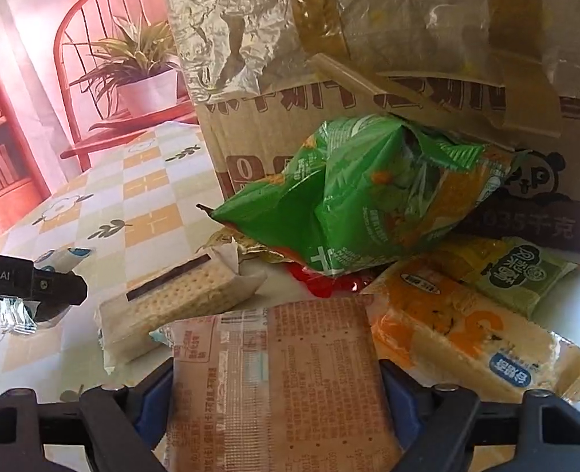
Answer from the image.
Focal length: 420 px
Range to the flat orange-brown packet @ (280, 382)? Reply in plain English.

The depth of the flat orange-brown packet @ (280, 382) is 11.7 centimeters.

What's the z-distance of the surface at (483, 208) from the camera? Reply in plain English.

Along the camera's viewing axis, the surface at (483, 208) is 24.3 centimeters out.

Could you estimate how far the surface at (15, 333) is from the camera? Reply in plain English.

The range from the camera to the surface at (15, 333) is 27.9 centimeters.

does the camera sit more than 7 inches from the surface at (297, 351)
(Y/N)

N

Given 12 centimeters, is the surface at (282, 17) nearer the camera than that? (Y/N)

N

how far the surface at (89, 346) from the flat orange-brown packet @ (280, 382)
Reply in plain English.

Between the surface at (89, 346) and the flat orange-brown packet @ (280, 382), the distance is 18.8 centimeters.

